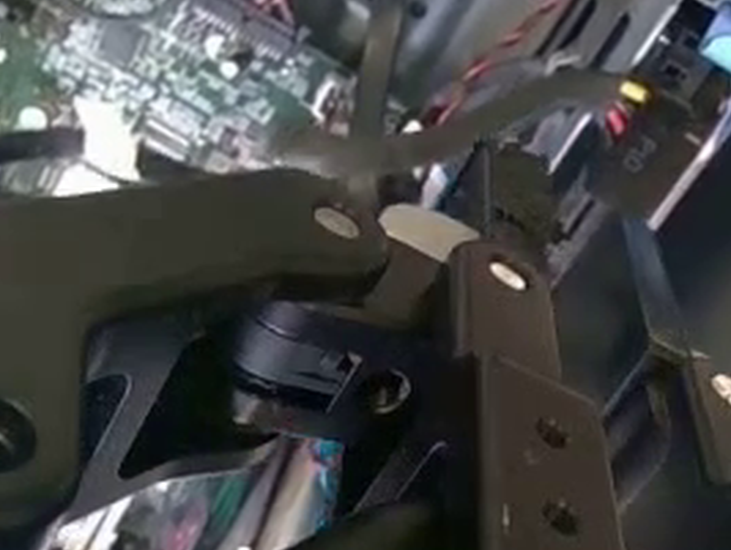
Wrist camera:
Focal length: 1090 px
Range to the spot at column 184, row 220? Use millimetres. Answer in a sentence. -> Its depth is about 101 mm.
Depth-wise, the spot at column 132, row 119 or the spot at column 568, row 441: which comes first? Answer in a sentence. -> The spot at column 568, row 441 is nearer.
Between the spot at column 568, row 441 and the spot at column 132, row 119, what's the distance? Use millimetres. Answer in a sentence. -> It's about 281 mm.
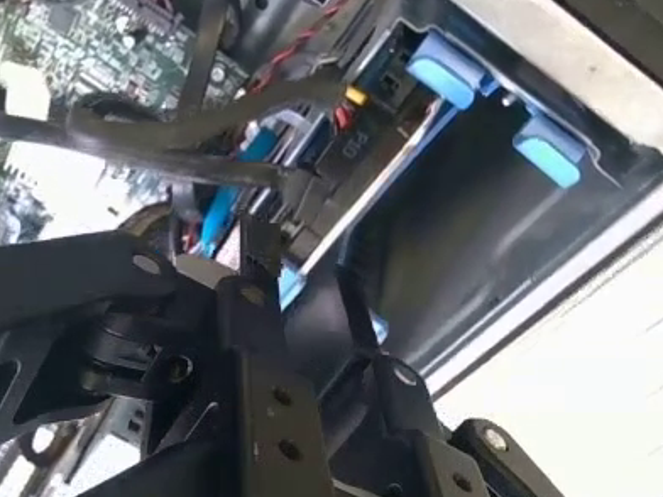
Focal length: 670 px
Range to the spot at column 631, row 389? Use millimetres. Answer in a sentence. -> Its depth is about 401 mm.
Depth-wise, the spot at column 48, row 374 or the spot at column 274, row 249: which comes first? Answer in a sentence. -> The spot at column 48, row 374 is nearer.
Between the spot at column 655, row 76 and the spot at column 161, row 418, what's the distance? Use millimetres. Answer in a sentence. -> It's about 115 mm.
